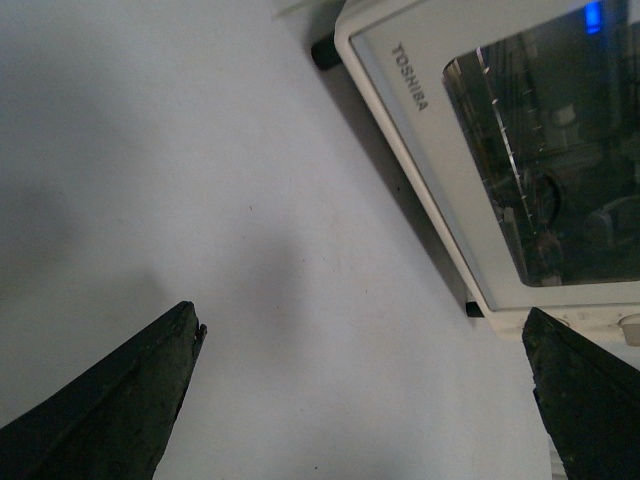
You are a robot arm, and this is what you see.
Tell me the distance from the camera to the point at (87, 72).
A: 1.1 in
B: 4.7 in
C: 2.3 in
D: 9.9 in
B

hey which is further back, the point at (239, 71) or the point at (216, 280)
A: the point at (239, 71)
B: the point at (216, 280)
A

Under 3 in from the camera, the point at (177, 219)?
A: Yes
B: No
B

